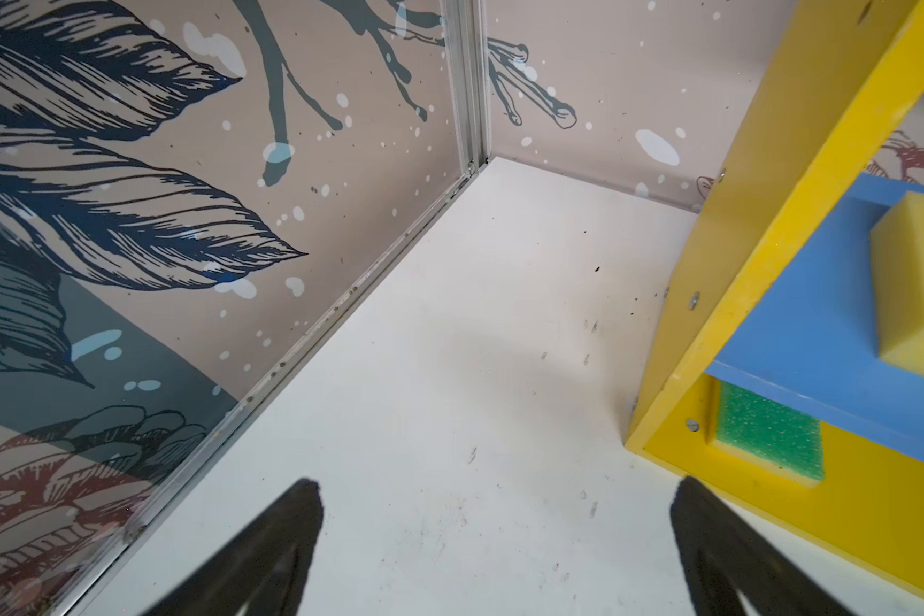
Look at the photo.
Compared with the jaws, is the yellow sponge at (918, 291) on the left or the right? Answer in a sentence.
Relative to the gripper, the yellow sponge at (918, 291) is on the right.
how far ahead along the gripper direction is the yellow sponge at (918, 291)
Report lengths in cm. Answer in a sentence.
The along-axis distance from the fingertips to the yellow sponge at (918, 291) works out to 8.6 centimeters.
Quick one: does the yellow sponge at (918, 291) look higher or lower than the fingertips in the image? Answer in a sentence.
The yellow sponge at (918, 291) is higher in the image.
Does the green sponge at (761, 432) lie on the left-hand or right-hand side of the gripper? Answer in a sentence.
To line up with the green sponge at (761, 432), the gripper must shift right.
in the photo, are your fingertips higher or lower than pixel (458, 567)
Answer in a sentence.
The fingertips are higher in the photo.
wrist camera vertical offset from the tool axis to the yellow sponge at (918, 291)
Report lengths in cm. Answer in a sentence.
According to the wrist camera, the yellow sponge at (918, 291) sits relative to the claw's center line at 1.0 centimeters up.
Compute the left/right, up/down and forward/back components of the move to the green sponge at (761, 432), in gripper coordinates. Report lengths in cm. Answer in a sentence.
In the gripper's frame, the offset from the fingertips to the green sponge at (761, 432) is 19.8 centimeters right, 11.9 centimeters down and 12.7 centimeters forward.
